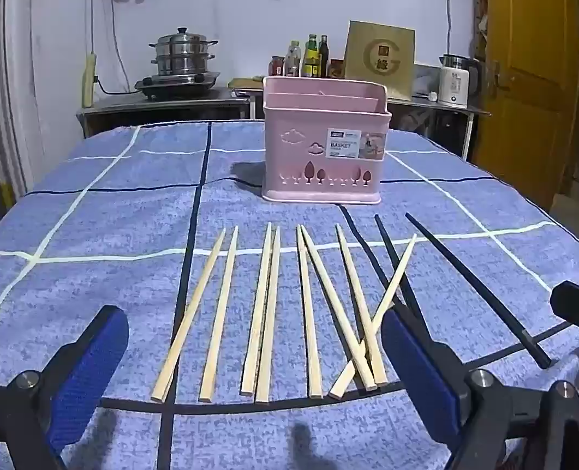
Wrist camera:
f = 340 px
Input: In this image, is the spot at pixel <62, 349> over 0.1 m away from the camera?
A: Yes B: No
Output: B
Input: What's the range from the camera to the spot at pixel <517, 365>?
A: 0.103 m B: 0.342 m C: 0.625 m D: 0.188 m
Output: D
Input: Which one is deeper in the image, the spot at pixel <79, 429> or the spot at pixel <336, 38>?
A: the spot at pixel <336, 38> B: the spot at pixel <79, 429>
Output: A
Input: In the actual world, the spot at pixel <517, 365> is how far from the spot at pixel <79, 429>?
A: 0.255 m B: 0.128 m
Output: A
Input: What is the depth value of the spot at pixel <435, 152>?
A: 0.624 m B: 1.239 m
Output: A
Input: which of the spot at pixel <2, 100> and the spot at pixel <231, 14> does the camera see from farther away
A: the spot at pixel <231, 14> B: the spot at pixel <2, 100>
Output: A
